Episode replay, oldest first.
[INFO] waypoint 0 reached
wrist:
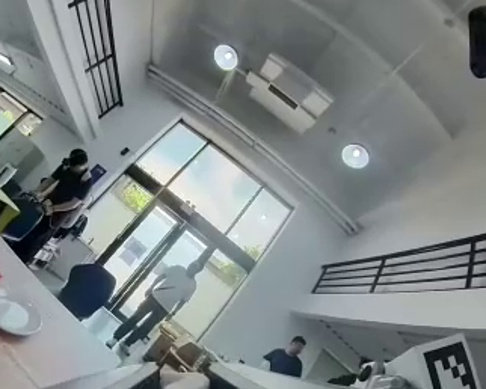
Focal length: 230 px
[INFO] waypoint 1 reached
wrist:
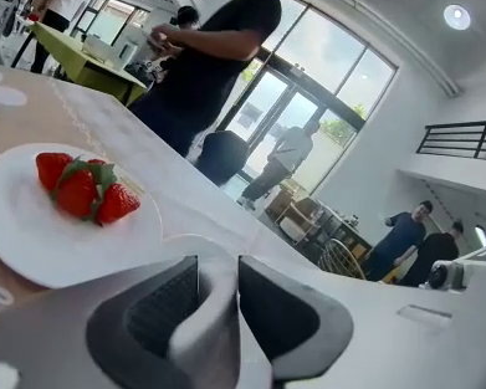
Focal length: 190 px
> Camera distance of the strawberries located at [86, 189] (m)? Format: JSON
{"value_m": 0.11}
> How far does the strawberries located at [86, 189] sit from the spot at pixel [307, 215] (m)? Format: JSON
{"value_m": 3.37}
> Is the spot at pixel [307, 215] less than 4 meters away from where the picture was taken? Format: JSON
{"value": true}
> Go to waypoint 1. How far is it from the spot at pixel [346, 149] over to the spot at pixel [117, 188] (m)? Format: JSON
{"value_m": 4.45}
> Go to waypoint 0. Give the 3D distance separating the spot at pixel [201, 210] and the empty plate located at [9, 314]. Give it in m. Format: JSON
{"value_m": 4.60}
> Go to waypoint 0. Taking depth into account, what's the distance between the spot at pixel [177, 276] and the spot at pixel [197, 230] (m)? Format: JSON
{"value_m": 1.58}
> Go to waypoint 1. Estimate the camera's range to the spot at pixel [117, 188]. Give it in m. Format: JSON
{"value_m": 0.13}
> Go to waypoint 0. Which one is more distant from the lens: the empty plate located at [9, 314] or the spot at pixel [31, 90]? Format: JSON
{"value": "spot at pixel [31, 90]"}
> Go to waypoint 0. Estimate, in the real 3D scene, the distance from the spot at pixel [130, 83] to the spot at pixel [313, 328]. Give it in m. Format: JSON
{"value_m": 6.80}
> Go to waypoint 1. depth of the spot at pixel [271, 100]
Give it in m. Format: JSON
{"value_m": 3.73}
